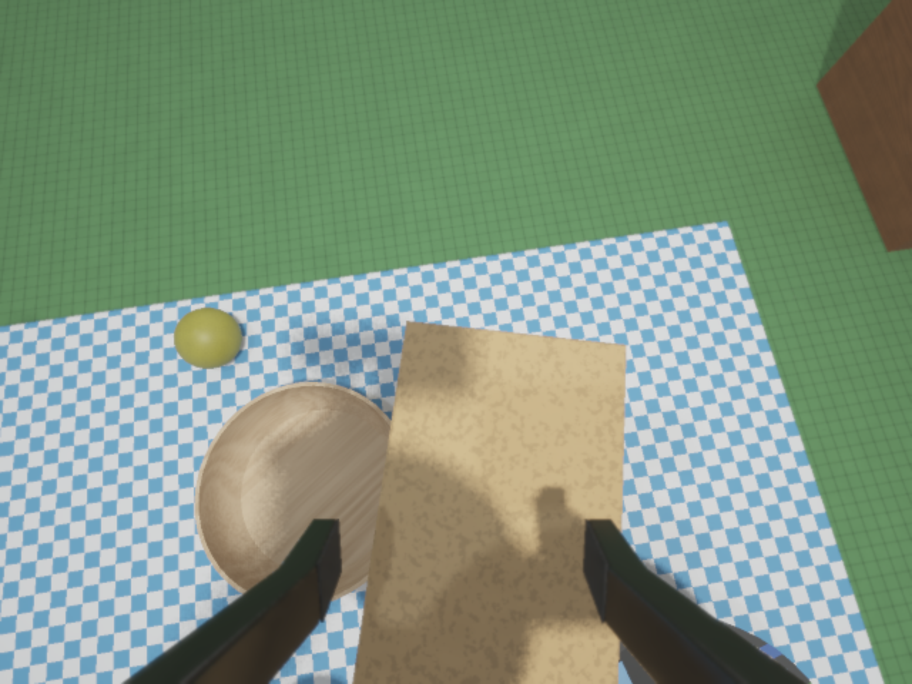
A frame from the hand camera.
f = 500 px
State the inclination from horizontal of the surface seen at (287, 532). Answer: 0°
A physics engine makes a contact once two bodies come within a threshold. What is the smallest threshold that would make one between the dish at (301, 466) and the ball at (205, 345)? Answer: 43 mm
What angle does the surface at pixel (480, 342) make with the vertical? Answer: 90°
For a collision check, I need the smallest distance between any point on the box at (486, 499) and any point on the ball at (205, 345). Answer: 142 mm
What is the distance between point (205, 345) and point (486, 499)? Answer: 258 mm
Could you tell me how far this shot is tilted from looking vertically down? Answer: 16°
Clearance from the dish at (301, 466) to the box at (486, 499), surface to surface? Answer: 5 mm
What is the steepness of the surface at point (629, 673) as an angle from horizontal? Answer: 0°
